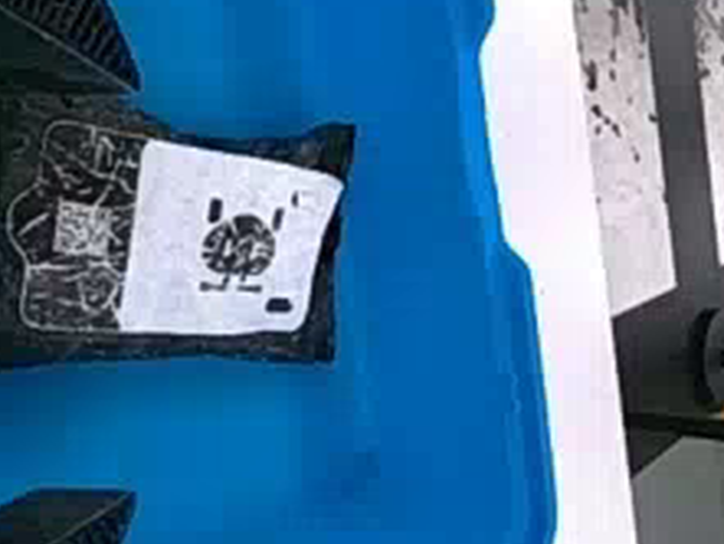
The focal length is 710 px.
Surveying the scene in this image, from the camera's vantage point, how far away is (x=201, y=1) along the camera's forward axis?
26.8 centimetres

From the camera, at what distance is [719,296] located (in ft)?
7.549

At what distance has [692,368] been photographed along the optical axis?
216.1cm

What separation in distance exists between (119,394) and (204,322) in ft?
0.157

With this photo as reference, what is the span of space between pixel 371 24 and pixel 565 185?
0.178m

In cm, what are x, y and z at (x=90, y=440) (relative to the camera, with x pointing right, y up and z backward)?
(-9.1, -5.7, -23.9)

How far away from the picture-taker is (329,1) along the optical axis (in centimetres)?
27.7

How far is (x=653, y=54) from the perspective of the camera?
2035 millimetres

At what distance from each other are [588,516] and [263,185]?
308 millimetres

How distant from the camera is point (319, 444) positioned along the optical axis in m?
0.294

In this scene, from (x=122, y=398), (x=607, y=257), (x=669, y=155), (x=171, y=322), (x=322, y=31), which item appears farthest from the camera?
(x=669, y=155)

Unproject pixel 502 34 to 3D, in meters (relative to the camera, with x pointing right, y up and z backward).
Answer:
(0.073, 0.124, -0.369)

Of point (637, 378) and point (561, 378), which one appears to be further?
point (637, 378)

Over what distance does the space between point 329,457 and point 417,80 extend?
0.511ft

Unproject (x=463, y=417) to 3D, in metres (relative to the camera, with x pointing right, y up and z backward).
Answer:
(0.040, -0.057, -0.274)

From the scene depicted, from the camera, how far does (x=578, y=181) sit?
40.8cm

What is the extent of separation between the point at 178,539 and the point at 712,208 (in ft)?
7.786

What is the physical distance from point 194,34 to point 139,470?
0.159 m

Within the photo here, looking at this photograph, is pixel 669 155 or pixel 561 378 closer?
pixel 561 378

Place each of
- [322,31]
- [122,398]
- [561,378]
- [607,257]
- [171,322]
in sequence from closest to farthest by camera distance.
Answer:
[171,322] → [122,398] → [322,31] → [561,378] → [607,257]

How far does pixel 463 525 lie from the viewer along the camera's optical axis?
0.271 m

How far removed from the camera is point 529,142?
378mm

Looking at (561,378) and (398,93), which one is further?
(561,378)
